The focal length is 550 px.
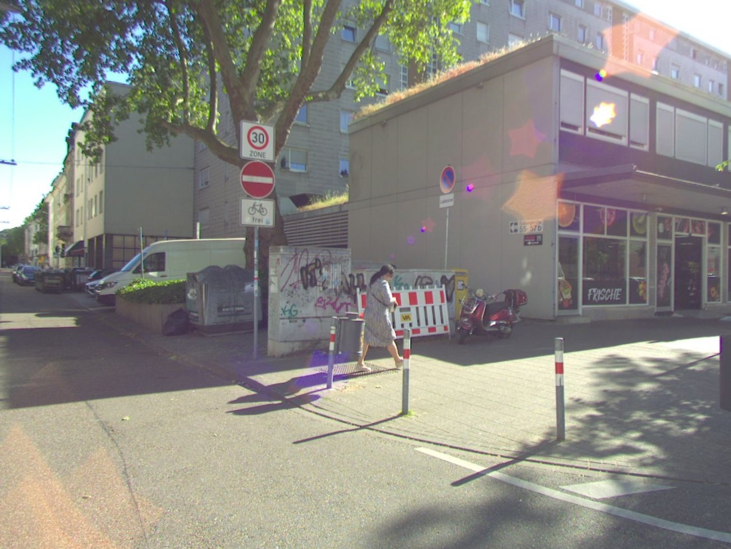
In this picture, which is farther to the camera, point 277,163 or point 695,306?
point 695,306

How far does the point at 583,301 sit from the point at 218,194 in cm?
2692

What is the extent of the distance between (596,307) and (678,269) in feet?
14.4

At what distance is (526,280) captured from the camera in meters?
14.7

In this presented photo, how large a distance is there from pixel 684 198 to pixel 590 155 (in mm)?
2630

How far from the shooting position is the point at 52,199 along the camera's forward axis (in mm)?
76917

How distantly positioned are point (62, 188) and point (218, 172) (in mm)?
41030

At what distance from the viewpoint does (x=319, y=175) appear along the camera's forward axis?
32.7 metres

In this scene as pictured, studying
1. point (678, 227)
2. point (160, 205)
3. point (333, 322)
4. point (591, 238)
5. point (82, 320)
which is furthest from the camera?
point (160, 205)

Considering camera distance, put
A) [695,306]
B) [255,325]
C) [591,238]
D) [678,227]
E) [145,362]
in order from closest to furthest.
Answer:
[145,362] < [255,325] < [591,238] < [678,227] < [695,306]

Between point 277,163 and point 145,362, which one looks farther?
point 145,362

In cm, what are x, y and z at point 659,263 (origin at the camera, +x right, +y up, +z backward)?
(891, 33, -1667)

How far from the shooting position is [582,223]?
14.5m

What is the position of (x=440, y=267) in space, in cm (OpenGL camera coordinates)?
(240, 24, -1757)

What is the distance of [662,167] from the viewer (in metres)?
16.9

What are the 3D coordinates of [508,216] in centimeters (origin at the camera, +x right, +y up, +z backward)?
(397, 157, -1522)

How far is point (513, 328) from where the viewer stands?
1083 cm

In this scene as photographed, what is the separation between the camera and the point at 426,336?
10.8 metres

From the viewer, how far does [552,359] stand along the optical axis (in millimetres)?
9679

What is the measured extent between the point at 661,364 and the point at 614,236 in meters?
7.17

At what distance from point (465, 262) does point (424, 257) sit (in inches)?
78.0

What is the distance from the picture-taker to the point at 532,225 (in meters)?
14.6
